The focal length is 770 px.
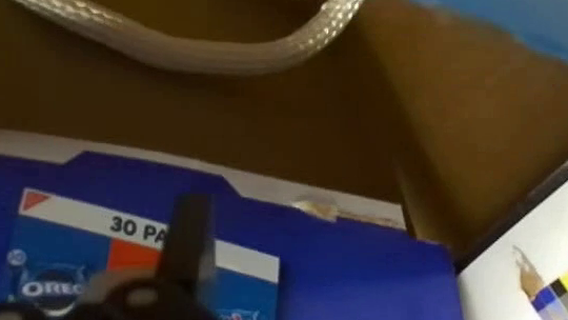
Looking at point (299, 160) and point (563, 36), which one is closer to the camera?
point (563, 36)

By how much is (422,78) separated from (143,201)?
0.141 m

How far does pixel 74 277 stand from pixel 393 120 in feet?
0.531

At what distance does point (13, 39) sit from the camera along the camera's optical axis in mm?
258

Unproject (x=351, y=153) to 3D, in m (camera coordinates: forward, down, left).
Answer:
(0.302, -0.003, -0.026)

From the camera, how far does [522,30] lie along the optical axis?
90 mm

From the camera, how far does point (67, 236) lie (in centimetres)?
21.7

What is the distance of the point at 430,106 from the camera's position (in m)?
0.313

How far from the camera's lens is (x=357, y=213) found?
275mm

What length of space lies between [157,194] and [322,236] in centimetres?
5.9

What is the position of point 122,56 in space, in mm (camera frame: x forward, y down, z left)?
(282, -38, 59)

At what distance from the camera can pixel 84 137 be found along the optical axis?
24.1 centimetres

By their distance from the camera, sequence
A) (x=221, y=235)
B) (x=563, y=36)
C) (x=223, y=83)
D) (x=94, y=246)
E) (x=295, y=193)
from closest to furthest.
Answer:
(x=563, y=36)
(x=94, y=246)
(x=221, y=235)
(x=295, y=193)
(x=223, y=83)

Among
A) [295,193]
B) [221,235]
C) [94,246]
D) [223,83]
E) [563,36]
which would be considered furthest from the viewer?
[223,83]

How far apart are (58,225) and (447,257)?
142 mm

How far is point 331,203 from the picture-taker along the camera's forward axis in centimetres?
27.2

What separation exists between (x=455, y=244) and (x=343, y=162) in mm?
51

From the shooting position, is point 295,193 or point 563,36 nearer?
point 563,36

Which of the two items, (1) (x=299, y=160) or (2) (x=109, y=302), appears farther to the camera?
(1) (x=299, y=160)

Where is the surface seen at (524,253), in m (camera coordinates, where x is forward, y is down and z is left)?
(0.265, 0.031, -0.082)

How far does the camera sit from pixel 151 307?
0.114 m

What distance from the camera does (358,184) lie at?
289mm
